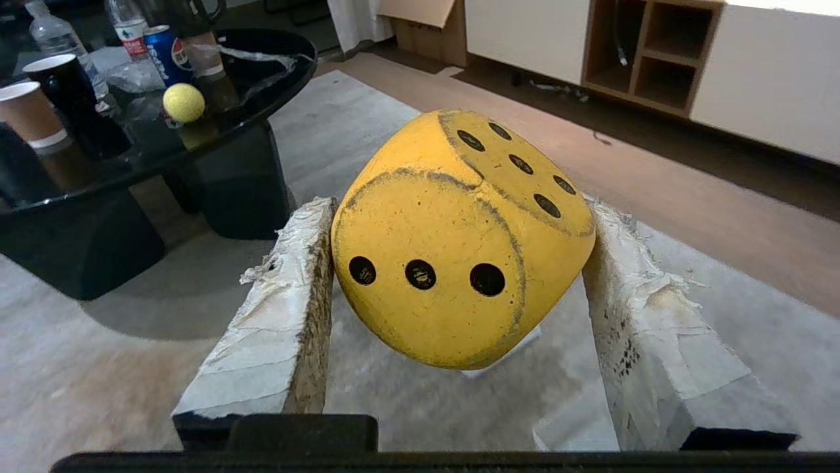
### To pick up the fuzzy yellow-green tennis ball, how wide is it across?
67 millimeters.

